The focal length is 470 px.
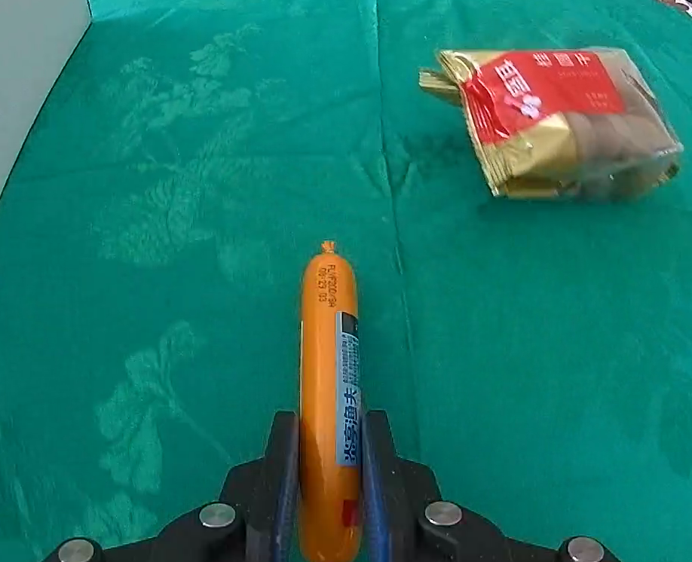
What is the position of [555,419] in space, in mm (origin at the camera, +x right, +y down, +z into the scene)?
(72, 46, 141)

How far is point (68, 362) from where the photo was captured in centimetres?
13.4

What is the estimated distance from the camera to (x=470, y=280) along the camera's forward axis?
165 mm

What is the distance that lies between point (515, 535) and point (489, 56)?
0.568 ft

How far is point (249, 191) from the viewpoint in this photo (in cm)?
17.6

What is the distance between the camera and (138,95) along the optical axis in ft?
0.662

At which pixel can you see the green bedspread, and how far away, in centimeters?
(209, 150), 18.5 centimeters

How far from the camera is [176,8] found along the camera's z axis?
0.250 metres

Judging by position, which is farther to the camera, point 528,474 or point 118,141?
point 118,141

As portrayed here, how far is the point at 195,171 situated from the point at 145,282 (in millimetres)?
54

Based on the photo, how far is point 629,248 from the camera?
0.604 ft

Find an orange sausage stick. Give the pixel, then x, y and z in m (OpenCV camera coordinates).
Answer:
(328, 391), at (-0.004, 0.026, 0.108)

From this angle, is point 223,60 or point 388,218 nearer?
point 388,218

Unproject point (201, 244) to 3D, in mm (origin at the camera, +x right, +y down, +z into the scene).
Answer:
(-52, -14, 162)

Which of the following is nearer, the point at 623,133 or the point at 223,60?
the point at 623,133

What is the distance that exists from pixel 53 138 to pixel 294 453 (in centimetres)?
19.1

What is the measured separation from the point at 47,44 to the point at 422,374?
24.9cm

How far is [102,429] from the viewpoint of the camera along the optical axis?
0.410 feet

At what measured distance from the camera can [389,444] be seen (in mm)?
96
